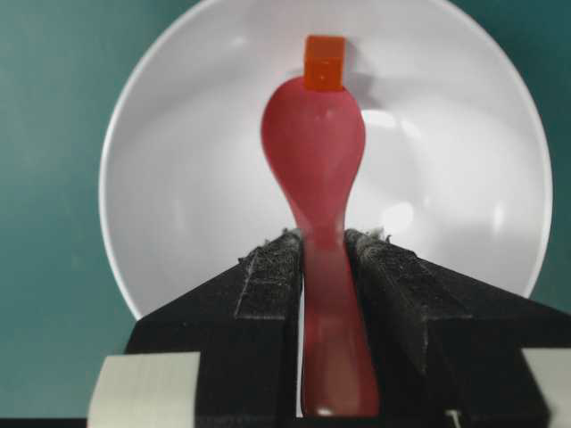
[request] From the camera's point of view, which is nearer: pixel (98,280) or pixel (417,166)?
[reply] pixel (417,166)
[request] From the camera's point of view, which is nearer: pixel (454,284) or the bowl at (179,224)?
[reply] pixel (454,284)
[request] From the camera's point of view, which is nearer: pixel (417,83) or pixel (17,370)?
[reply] pixel (417,83)
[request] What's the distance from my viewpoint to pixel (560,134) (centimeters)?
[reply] 25.4
